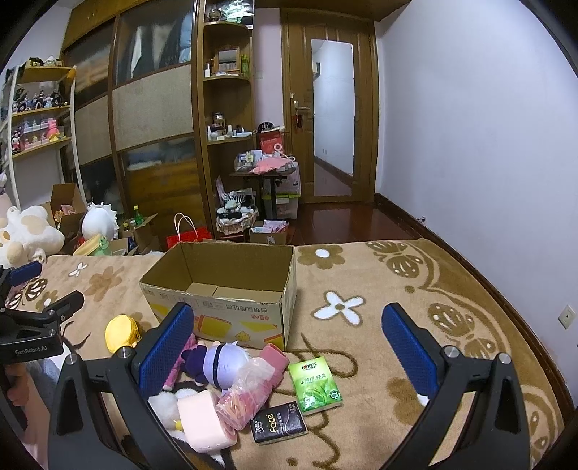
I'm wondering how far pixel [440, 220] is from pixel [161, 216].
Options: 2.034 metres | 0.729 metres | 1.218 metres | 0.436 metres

2.034 metres

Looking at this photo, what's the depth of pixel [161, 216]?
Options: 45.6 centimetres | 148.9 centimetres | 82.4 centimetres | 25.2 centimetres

148.9 centimetres

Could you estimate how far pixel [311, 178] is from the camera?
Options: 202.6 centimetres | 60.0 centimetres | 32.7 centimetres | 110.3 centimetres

202.6 centimetres

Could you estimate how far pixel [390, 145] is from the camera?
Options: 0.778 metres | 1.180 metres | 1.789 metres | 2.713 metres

1.789 metres

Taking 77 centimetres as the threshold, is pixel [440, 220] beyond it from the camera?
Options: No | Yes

Yes

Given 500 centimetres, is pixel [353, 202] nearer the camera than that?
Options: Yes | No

Yes

